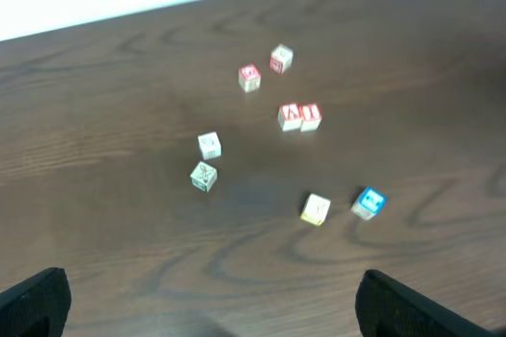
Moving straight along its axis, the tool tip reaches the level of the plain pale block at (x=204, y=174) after 0.354 m.
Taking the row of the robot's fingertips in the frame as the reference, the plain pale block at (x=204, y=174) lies above it.
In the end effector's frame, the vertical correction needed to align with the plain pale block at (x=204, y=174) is 0.136 m down.
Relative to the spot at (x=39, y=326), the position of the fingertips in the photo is higher.
